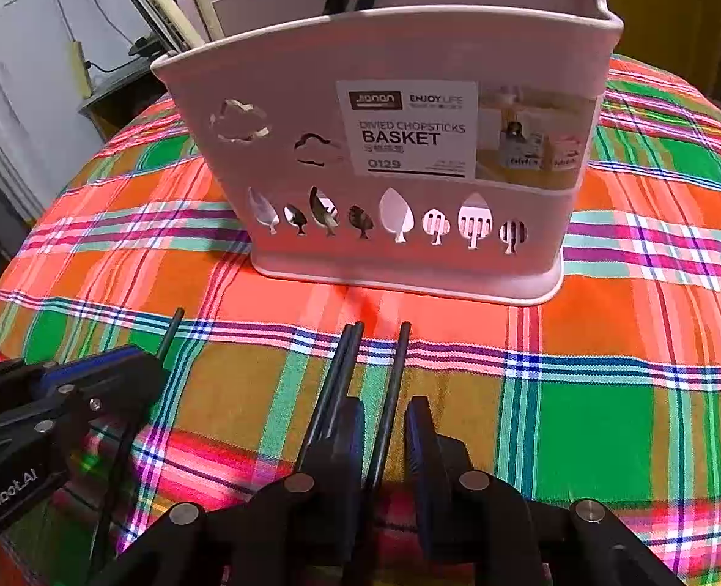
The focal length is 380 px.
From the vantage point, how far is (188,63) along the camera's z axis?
9.3 cm

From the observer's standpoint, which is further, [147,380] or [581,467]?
[147,380]

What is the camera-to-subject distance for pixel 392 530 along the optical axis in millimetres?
101

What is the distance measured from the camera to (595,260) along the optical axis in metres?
0.14

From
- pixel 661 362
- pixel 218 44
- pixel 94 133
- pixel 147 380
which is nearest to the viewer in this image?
pixel 218 44

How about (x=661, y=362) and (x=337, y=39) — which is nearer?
(x=337, y=39)

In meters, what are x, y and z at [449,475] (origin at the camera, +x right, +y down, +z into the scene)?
(0.021, 0.043, 0.080)

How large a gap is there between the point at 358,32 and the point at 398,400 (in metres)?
0.12

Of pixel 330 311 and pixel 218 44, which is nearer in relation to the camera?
pixel 218 44

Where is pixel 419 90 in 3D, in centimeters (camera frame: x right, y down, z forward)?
(1.5, -5.3, 8.8)

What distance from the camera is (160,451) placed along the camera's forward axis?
13.1 cm

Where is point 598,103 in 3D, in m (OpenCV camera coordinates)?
(0.062, -0.052, 0.076)

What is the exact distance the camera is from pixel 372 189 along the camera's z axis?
123 millimetres

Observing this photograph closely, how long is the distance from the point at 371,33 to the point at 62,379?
0.15 m

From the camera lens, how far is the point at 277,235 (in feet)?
0.53

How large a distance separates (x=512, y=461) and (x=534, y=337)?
48 millimetres

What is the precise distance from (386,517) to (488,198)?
0.11 meters

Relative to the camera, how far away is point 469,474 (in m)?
0.08

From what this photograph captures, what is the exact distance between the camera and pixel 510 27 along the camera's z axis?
0.07 m

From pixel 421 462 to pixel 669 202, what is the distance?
19.7cm

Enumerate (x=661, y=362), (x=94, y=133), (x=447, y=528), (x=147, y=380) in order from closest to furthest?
1. (x=447, y=528)
2. (x=661, y=362)
3. (x=147, y=380)
4. (x=94, y=133)

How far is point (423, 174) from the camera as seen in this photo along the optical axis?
112mm

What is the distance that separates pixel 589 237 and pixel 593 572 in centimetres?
15.0
